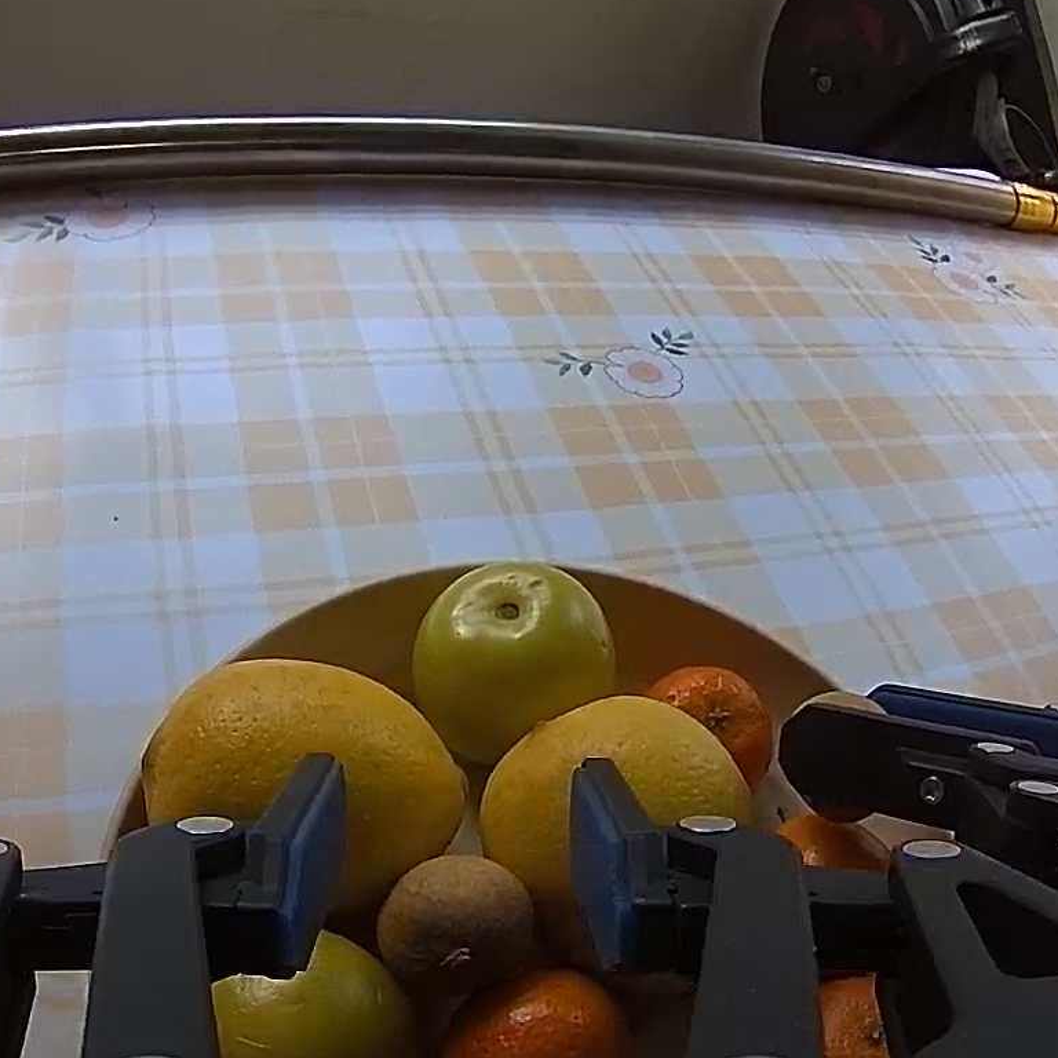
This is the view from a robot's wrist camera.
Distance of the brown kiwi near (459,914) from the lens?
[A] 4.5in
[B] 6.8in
B
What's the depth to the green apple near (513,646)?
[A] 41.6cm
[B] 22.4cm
B
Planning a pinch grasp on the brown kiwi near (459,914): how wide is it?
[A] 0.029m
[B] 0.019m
A
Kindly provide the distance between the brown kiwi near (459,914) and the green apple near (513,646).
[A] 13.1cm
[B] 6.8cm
B
